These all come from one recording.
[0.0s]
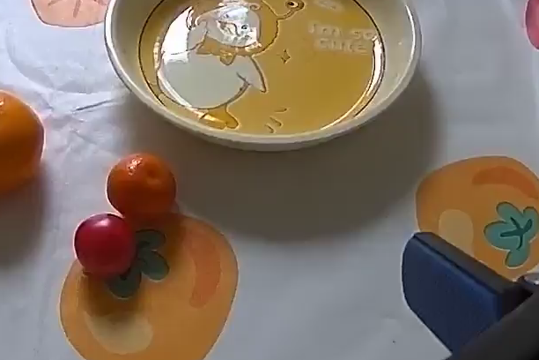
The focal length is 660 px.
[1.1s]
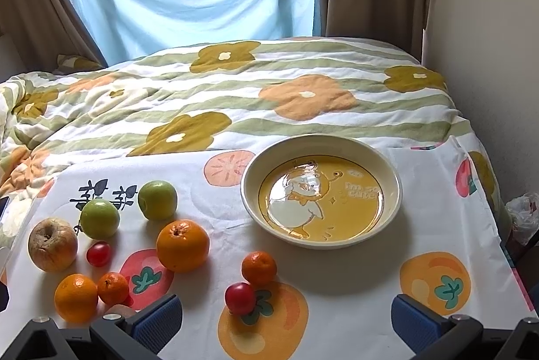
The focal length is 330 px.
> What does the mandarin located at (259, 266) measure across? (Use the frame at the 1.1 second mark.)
0.037 m
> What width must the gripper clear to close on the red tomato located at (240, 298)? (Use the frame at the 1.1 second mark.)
0.031 m
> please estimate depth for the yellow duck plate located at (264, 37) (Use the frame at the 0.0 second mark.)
0.436 m
